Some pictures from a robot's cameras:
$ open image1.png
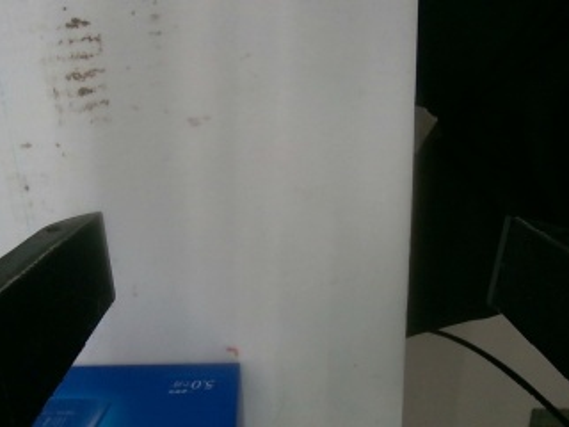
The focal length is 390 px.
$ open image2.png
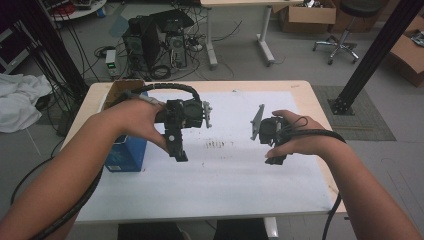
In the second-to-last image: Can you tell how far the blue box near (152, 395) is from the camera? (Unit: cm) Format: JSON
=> {"answer_cm": 27.7}
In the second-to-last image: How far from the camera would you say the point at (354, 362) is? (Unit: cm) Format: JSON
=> {"answer_cm": 33.2}
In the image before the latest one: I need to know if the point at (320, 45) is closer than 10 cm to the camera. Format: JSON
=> {"answer": false}
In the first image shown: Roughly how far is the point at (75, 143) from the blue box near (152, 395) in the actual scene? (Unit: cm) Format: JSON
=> {"answer_cm": 19.5}
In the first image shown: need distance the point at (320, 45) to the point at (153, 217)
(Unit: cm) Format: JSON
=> {"answer_cm": 17.7}
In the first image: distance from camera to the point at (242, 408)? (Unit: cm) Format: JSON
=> {"answer_cm": 33.3}
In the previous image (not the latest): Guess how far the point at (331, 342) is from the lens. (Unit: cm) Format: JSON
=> {"answer_cm": 32.6}
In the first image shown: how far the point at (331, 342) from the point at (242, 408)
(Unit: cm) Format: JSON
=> {"answer_cm": 9.8}
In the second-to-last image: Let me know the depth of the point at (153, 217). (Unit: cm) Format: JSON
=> {"answer_cm": 29.3}
